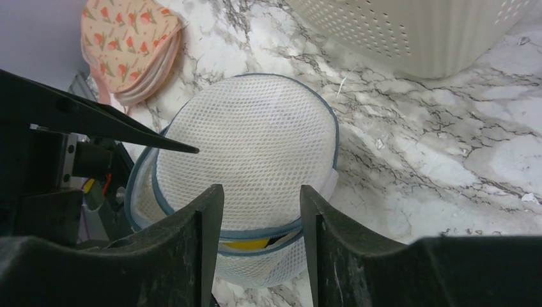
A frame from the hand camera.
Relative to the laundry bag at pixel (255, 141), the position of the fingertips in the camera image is lower.
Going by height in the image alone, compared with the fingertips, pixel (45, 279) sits lower.
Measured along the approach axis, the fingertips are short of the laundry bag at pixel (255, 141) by 3.2 in.
